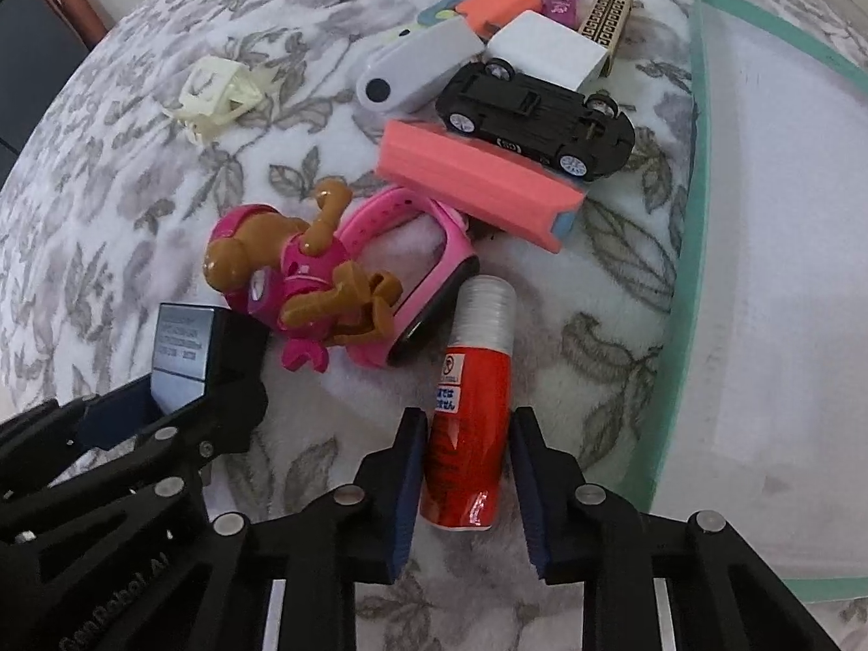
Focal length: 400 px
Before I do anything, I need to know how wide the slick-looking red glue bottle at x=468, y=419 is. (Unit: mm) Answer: Somewhere near 22 mm.
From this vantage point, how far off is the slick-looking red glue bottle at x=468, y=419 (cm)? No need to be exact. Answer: Looks like 11 cm.
